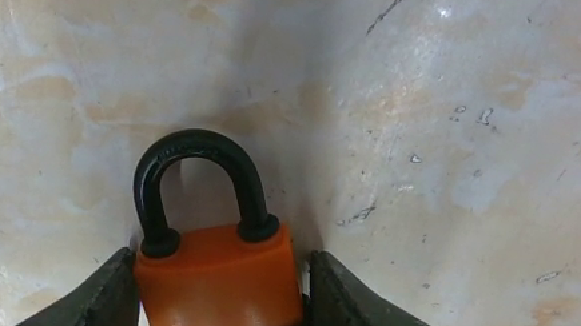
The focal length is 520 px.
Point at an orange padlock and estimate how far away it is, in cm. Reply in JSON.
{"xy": [218, 283], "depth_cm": 12.9}
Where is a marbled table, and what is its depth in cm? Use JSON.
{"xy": [458, 76], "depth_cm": 12.1}
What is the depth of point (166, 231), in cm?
13.6
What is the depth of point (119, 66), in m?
0.12
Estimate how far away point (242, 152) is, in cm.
12.6
